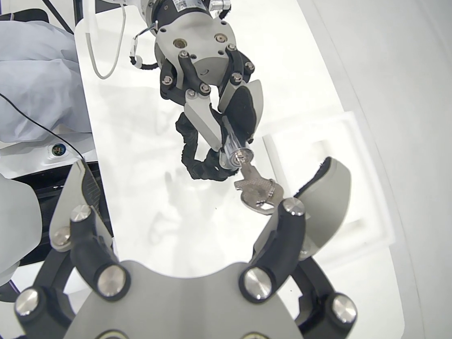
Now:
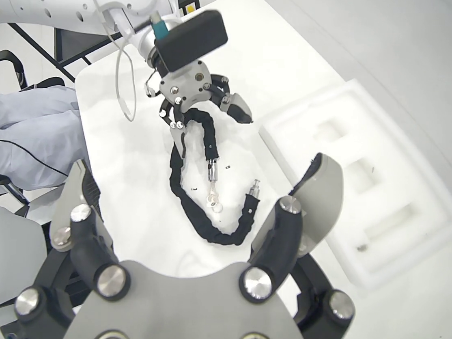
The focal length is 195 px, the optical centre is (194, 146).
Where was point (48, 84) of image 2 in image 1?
[28, 17]
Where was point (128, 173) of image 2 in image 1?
[134, 151]
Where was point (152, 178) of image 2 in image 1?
[159, 160]
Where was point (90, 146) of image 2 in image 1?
[92, 114]
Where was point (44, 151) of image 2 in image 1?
[27, 103]
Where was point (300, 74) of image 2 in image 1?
[308, 90]
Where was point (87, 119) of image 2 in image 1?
[88, 82]
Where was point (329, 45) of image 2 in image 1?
[326, 45]
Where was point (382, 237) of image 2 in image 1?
[334, 238]
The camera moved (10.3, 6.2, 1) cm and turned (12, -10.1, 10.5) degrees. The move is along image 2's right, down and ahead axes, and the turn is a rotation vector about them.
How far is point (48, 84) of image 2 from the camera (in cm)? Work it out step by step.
In image 1: (28, 17)
Lens distortion: too large to triangulate
Depth ≈ 81.7 cm
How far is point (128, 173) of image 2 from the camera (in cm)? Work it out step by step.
In image 1: (134, 151)
Lens distortion: small
Without the rotation = (134, 151) rotated by (-12, 10.1, -10.5) degrees = (174, 199)
Disparity in x = 174 - 128 = 46 px
Pixels from centre = 174 - 194 = -20 px
Depth = (focal length × move right - pixels from centre × move ahead) / disparity = (195 × 10.3 - (-20) × 1) / 46 = (2008.5 - (-20)) / 46 = 2028.5 / 46 = 44.1 cm
